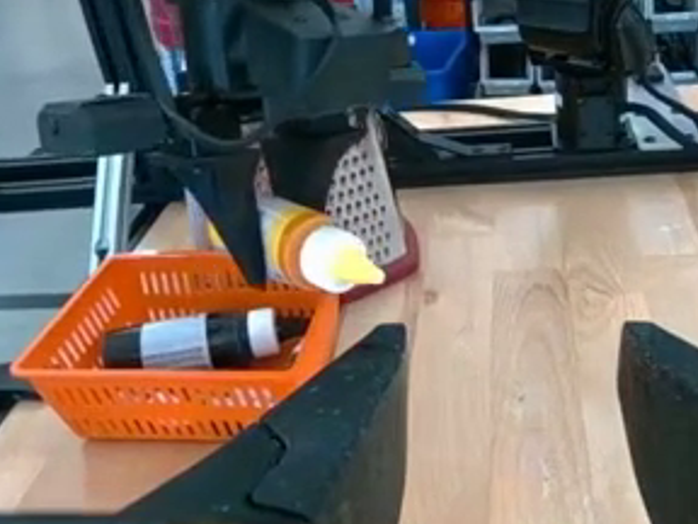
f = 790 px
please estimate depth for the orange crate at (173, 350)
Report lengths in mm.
About 448 mm.
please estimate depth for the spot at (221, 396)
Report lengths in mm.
About 393 mm.
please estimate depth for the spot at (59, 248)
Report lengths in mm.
About 2501 mm.
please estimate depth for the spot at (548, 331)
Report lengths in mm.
About 455 mm.
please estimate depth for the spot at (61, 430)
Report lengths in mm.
About 453 mm.
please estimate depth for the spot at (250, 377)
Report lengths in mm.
About 382 mm.
